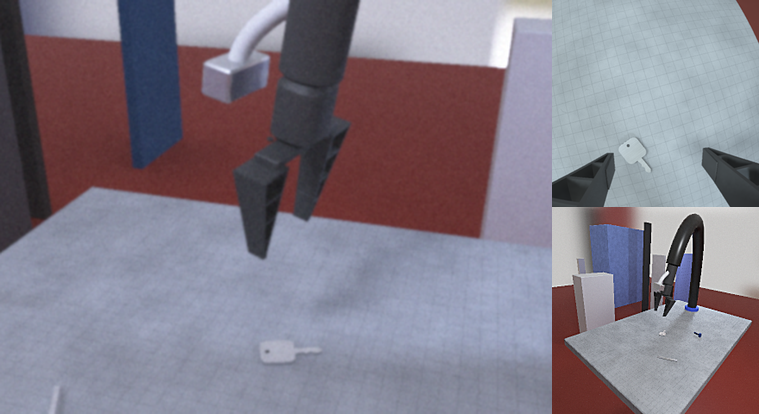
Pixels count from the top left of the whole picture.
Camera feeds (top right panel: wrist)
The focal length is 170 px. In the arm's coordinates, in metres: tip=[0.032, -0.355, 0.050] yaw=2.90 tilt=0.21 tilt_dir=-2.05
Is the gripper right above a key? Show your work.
Key: at (634, 152)
Spot straight below the gripper: (647, 141)
Error right in the image ≈ -0.018 m
Error up in the image ≈ -0.013 m
Image right, in the arm's axes = (cos(yaw), sin(yaw)) = (cos(2.90), sin(2.90)) = (-0.971, 0.239)
Image up, in the arm's axes = (-sin(yaw), cos(yaw)) = (-0.239, -0.971)
Move = error right · image right + error up · image up = -0.018 · (-0.971, 0.239) + (-0.013) · (-0.239, -0.971) = (0.021, 0.008) m
Target = tip + move = (0.032, -0.355) + (0.021, 0.008) = (0.053, -0.347) m
Length of the move = √(0.021² + 0.008²) = 0.022 m
Lined up (within 0.02 m)? 0.022 ≥ 0.02, so no
